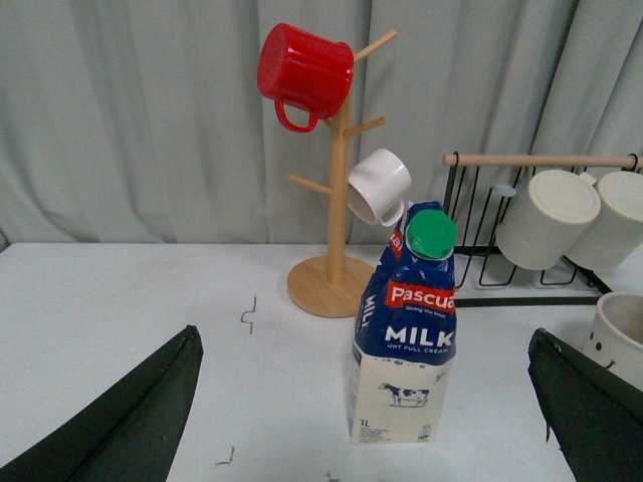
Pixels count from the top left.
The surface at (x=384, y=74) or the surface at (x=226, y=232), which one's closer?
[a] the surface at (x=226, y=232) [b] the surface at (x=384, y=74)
b
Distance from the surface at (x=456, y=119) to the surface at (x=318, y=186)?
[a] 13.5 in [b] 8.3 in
b
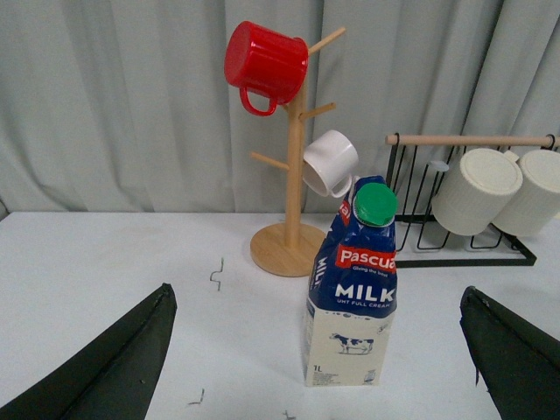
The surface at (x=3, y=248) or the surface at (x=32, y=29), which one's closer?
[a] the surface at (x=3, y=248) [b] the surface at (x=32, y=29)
b
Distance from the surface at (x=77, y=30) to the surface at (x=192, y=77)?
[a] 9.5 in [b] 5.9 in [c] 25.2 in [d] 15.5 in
b
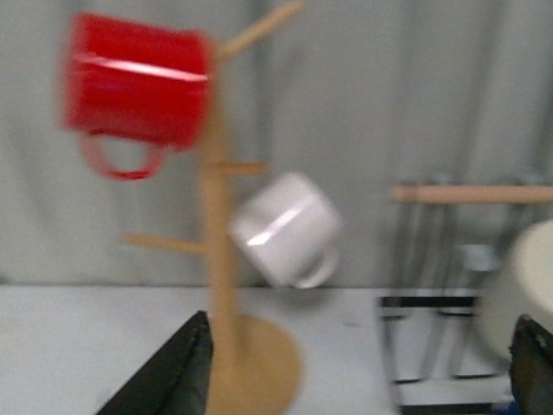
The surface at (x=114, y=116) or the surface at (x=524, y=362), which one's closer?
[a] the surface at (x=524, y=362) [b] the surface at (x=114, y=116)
a
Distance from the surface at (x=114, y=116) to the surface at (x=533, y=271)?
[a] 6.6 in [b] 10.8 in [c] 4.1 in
b
